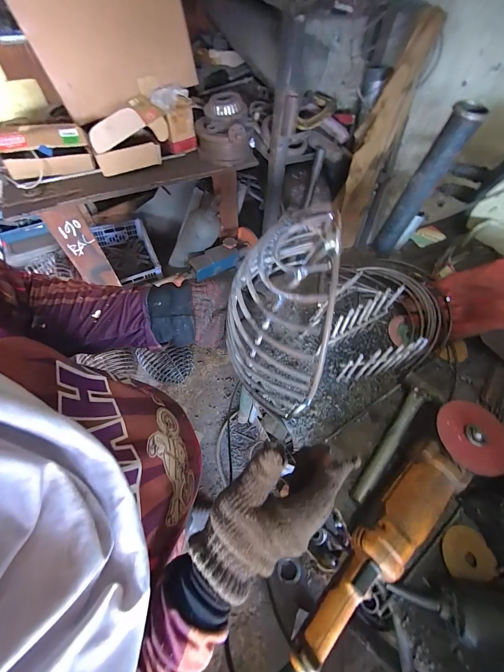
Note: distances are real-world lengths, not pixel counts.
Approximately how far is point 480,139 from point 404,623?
3.698 feet

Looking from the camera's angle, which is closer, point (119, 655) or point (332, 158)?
point (119, 655)

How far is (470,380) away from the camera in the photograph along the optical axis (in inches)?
20.07

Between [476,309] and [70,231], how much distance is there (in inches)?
48.79

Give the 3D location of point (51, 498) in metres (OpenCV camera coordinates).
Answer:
(-0.125, 0.102, 0.169)

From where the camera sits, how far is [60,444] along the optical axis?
180mm

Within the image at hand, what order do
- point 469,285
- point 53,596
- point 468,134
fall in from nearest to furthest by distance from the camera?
1. point 53,596
2. point 468,134
3. point 469,285

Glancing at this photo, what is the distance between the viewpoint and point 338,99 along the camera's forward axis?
1197mm

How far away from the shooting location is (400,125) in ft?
2.954

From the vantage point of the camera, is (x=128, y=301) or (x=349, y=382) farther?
(x=349, y=382)

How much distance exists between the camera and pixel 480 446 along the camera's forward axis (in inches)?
14.35

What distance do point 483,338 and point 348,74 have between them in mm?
1263

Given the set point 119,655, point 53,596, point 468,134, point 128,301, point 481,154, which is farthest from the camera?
point 481,154

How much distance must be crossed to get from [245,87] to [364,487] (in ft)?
5.966

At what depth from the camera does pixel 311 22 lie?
3.486 ft

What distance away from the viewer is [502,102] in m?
0.718

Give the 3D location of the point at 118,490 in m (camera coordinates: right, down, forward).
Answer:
(-0.103, 0.119, 0.209)

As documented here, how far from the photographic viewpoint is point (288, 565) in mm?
1015

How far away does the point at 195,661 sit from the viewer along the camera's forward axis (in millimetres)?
227

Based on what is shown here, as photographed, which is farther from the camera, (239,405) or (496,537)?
(239,405)

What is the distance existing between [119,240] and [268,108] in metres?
1.047

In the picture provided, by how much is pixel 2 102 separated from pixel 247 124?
4.287 ft

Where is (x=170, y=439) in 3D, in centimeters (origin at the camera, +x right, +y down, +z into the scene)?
(-9.8, 12.5, 32.7)
